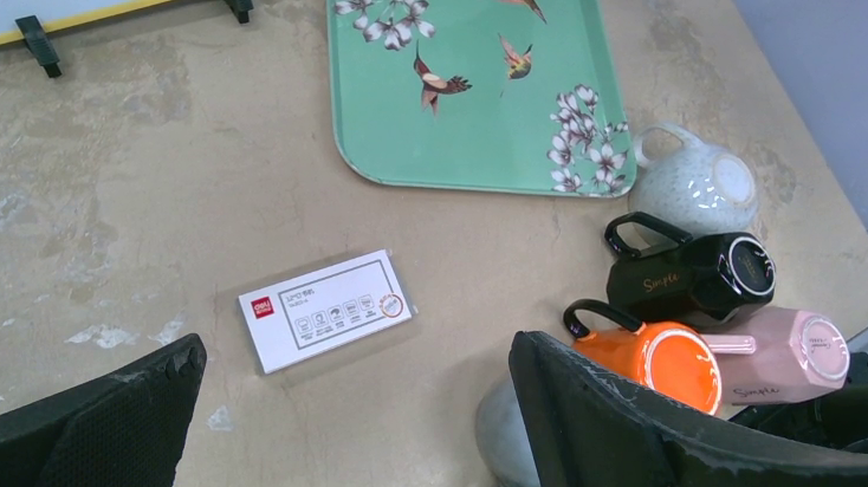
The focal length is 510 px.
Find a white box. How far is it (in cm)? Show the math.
Pixel: (311, 312)
Endpoints: (252, 335), (399, 283)
Apparent size = √((399 - 252)² + (335 - 283)²) = 156 px
Real size ≈ 10.9 cm
Distance from the camera = focal length × real size / apparent size = 510 × 10.9 / 156 = 35.6 cm
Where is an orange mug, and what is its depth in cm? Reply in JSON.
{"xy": [660, 354], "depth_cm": 36.7}
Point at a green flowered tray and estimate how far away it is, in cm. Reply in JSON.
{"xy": [475, 93], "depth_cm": 48.6}
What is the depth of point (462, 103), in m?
0.479
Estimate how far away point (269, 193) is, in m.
0.399
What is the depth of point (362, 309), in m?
0.359
